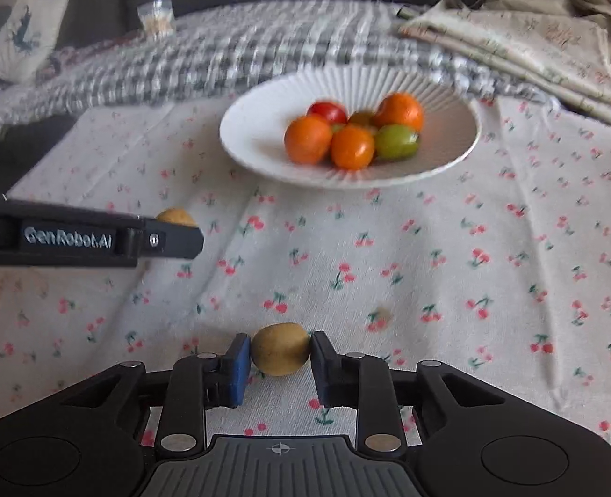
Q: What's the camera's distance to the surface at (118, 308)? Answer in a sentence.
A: It's about 8.1 inches away.
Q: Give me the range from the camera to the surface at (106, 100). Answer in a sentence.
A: Its depth is about 18.1 inches.
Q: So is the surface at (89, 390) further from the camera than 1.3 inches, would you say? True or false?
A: true
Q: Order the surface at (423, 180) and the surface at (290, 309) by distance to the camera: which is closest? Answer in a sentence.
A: The surface at (290, 309) is in front.
